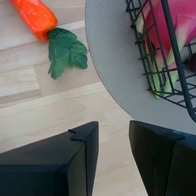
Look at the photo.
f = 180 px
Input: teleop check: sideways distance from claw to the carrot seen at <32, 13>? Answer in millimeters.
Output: The left-right offset of the carrot seen at <32, 13> with respect to the end effector is 89 millimeters left.
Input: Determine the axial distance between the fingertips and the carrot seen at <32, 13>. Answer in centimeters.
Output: The forward offset of the carrot seen at <32, 13> from the gripper's fingertips along the gripper's axis is 14.1 centimeters.
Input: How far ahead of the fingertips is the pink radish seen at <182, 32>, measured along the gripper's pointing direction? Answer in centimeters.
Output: Depth-wise, along the approach, the pink radish seen at <182, 32> lies in front of the fingers by 11.8 centimeters.
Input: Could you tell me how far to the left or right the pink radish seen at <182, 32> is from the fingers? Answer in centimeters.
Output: Relative to the jaws, the side-to-side position of the pink radish seen at <182, 32> is 8.8 centimeters right.
